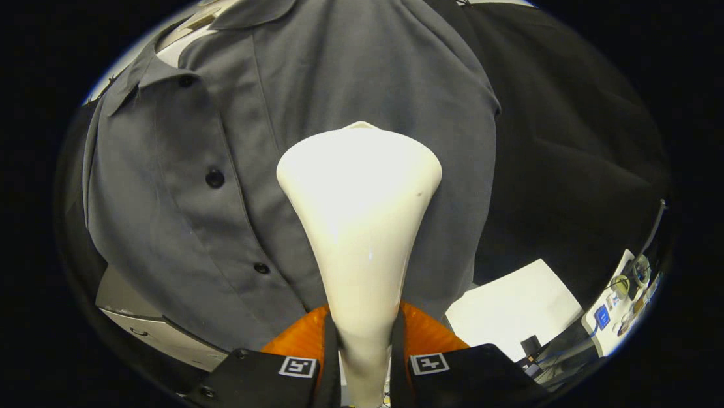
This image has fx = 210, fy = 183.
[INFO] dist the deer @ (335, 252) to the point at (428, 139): not visible
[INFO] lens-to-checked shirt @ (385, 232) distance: no checked shirt in view
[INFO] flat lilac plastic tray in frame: false
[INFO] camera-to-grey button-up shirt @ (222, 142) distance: 0.124 meters
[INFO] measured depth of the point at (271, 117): 0.129 meters
